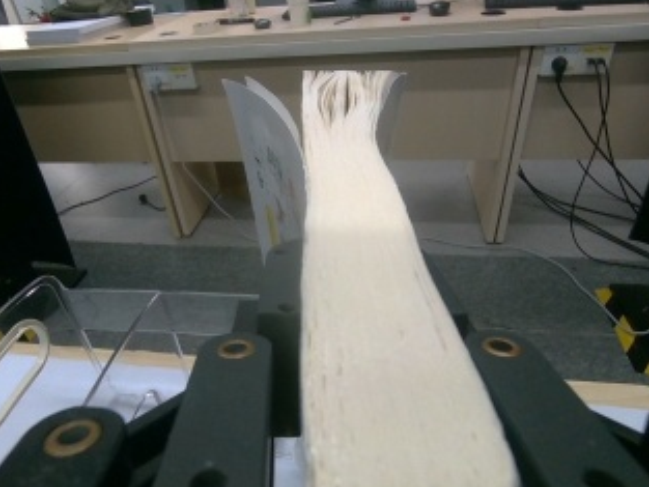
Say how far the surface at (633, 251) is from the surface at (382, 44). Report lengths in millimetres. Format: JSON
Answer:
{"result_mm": 1098}
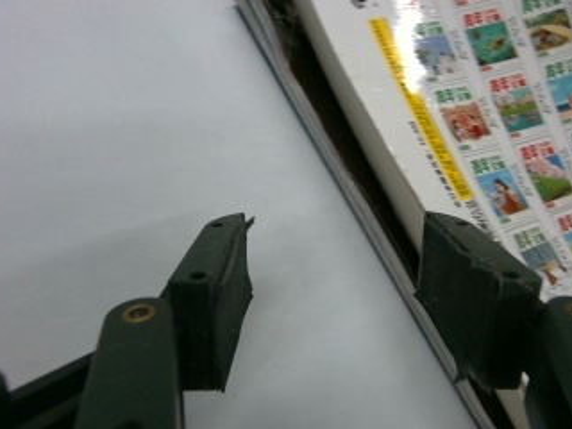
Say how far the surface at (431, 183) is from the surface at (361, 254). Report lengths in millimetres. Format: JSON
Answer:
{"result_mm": 62}
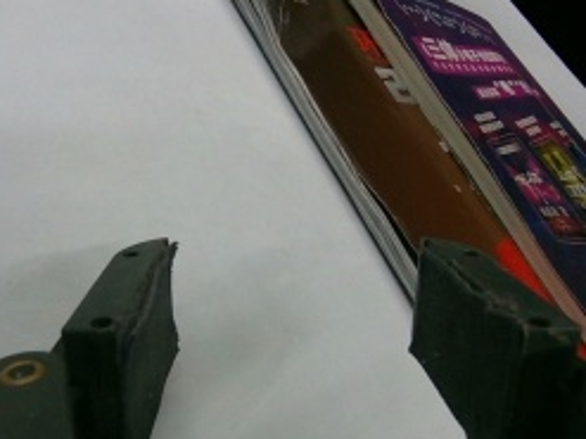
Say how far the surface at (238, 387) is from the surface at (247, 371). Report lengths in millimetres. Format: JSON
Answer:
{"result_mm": 5}
